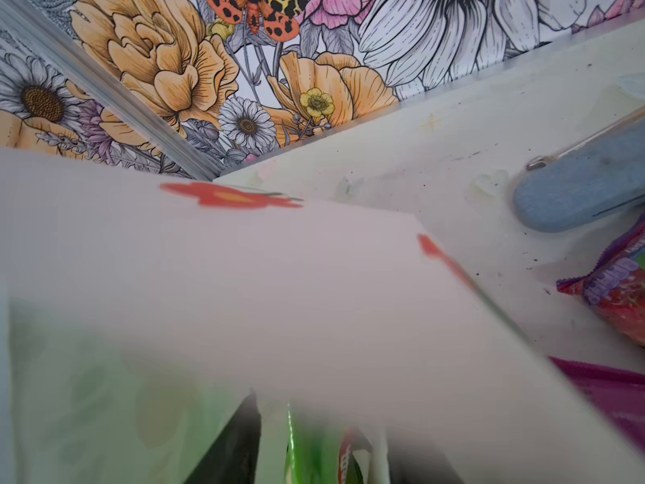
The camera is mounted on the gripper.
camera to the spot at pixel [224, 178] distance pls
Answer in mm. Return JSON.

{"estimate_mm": 672}

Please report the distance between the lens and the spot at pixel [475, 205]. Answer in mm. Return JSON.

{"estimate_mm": 324}

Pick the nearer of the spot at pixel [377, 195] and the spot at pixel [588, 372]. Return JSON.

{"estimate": "spot at pixel [588, 372]"}

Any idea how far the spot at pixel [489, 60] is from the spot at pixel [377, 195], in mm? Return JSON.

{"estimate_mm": 255}

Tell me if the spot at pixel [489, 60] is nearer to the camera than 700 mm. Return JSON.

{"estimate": true}

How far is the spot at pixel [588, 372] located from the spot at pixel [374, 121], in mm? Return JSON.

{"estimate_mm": 417}

